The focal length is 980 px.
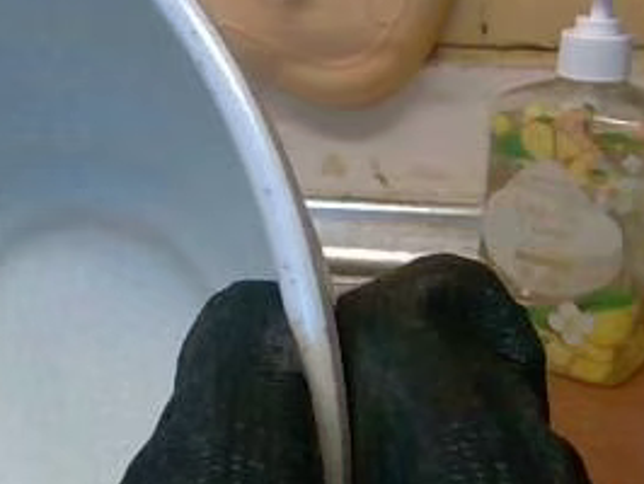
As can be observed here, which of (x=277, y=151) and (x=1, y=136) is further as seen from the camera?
(x=1, y=136)

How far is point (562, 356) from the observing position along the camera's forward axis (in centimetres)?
43.6

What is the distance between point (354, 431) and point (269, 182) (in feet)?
0.07

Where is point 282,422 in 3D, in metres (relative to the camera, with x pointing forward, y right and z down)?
(0.069, -0.003, 0.013)

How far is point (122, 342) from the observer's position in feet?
0.49

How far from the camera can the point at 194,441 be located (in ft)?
0.22

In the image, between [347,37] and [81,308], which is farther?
[347,37]

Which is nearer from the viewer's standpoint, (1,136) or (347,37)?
(1,136)

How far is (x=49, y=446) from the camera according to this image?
6.33 inches

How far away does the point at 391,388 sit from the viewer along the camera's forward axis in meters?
0.07

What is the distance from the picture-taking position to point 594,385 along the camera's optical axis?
435 millimetres

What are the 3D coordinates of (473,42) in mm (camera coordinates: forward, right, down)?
(528, 80, -108)

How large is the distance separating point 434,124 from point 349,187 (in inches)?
2.38

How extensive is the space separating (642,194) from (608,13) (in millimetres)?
76

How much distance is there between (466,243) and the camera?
1.749 feet

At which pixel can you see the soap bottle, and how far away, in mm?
[582,240], 414 mm

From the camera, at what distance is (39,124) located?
15.0cm

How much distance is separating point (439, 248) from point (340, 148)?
8.1 centimetres
